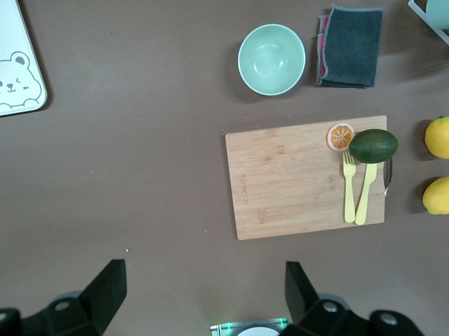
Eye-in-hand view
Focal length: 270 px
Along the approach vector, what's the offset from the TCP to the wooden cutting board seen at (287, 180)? 0.41 metres
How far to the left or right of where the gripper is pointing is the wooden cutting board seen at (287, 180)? 0.15 metres right
